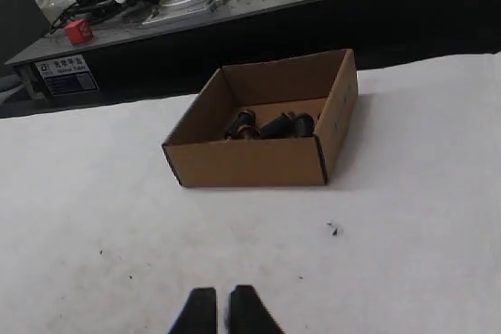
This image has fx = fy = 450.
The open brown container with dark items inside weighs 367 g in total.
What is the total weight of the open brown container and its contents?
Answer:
367 g
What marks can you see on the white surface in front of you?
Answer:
There are a few small dark specks scattered on it.
Give your best guess for how wide the box at pixel [248, 166] is.
Answer:
About 17.2 cm.
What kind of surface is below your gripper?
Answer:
A plain white, flat surface
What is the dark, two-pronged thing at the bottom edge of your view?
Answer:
Your gripper's fingers
